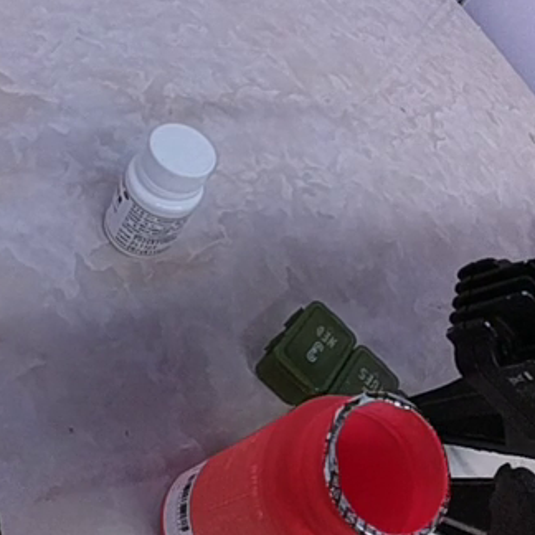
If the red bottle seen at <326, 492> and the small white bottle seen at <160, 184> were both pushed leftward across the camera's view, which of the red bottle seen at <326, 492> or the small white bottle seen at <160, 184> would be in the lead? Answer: The small white bottle
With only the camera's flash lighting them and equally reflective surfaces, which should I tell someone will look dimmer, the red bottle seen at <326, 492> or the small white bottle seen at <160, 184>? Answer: The small white bottle
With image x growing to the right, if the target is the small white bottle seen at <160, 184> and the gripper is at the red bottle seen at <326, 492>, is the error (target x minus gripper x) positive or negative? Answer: Negative
